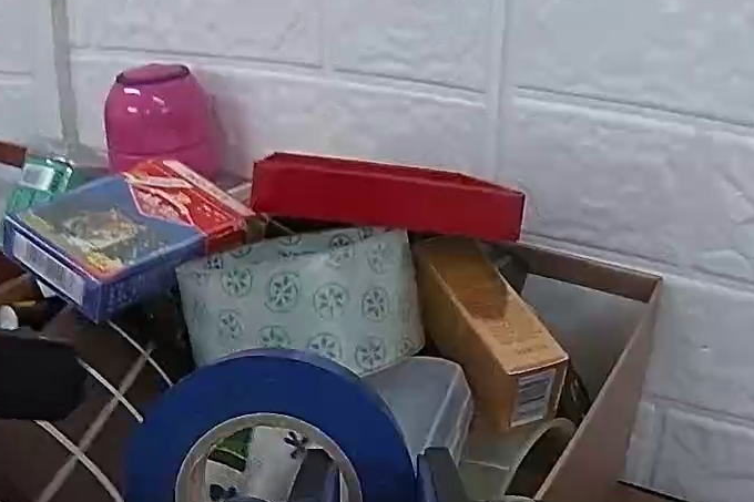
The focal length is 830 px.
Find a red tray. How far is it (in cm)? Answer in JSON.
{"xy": [305, 188], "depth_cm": 29.4}
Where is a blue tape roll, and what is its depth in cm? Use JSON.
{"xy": [287, 383], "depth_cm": 13.8}
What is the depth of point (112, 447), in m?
0.254
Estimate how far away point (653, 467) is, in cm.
43.1
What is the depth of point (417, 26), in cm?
41.3
